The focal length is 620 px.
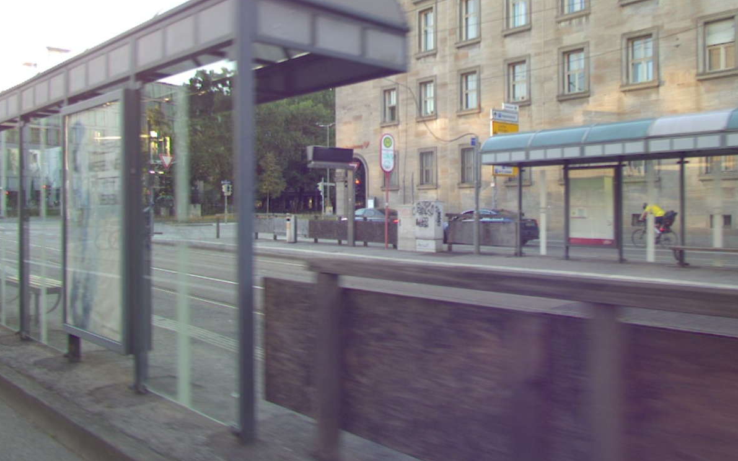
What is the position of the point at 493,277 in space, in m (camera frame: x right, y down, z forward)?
(2.49, 0.92, 12.32)

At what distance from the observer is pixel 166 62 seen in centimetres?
414

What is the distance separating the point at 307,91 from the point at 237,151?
1.89 m

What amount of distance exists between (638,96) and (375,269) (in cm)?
1819

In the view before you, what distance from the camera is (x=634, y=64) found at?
1083 inches

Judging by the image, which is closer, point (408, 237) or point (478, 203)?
point (478, 203)

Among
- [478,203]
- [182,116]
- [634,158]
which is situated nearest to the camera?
[182,116]

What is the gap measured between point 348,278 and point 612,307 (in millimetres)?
5917

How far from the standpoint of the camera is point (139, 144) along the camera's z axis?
441cm

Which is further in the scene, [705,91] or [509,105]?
[509,105]

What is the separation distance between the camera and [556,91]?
3019cm

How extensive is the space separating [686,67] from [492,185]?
37.2 feet

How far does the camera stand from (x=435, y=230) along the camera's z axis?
17666 millimetres

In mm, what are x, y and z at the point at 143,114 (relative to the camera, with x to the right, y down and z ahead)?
(-1598, -803, 4417)

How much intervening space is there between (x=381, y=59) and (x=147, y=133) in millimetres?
1766

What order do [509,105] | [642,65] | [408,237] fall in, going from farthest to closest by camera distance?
[509,105] > [642,65] > [408,237]

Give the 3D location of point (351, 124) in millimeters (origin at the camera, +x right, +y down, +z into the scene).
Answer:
(-1229, -7165, 42732)

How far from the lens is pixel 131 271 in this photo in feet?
50.6

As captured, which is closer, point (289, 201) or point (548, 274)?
point (548, 274)

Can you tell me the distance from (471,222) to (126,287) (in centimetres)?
904

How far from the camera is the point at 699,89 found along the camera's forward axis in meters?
25.0

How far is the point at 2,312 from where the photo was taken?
334 inches

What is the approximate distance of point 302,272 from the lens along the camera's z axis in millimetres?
14679
